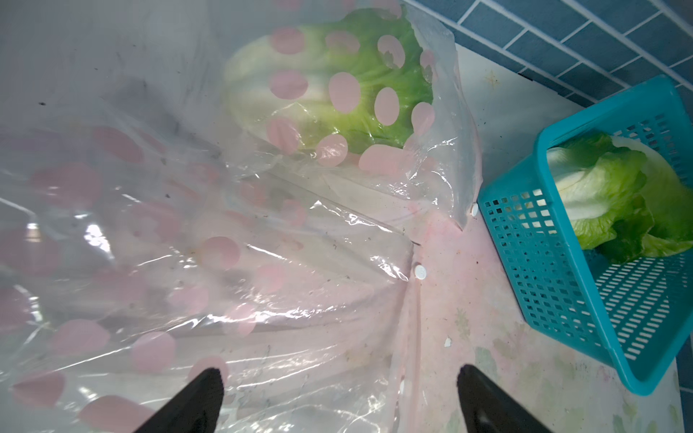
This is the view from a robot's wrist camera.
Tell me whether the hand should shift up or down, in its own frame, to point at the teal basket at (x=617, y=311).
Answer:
down
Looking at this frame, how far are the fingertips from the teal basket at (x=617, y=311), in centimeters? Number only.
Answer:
43.7
